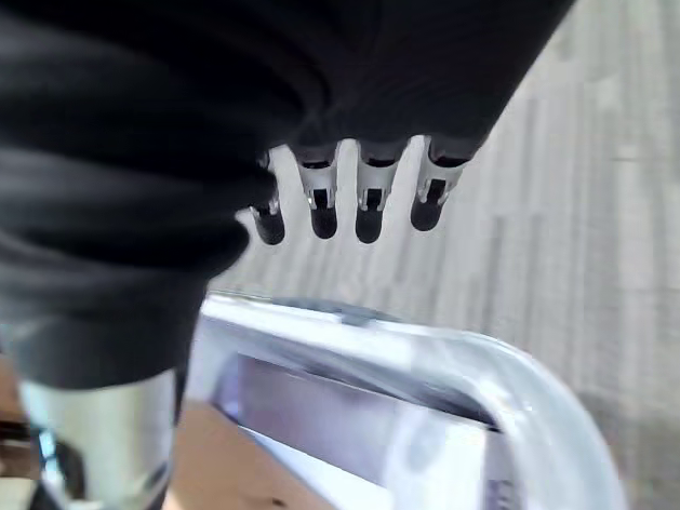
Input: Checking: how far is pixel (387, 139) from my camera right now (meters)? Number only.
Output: 0.098
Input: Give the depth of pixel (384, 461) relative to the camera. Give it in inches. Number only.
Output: 7.1
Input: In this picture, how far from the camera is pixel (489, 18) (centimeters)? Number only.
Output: 6.5
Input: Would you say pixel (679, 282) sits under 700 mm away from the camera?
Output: Yep.
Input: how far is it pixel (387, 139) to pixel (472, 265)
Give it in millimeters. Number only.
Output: 633
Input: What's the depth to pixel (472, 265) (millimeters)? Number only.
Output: 679
